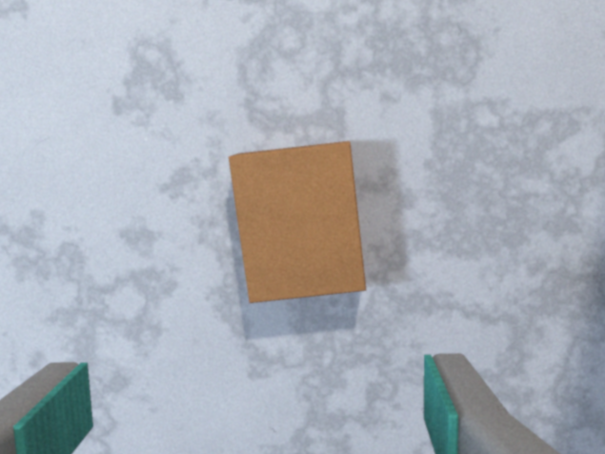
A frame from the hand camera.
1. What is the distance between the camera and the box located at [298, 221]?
273 mm
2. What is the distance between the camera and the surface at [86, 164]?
305 mm
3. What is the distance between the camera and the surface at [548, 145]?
288 mm
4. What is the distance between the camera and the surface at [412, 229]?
300 mm
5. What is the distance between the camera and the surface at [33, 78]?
299 mm
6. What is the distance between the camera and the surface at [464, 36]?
282 mm
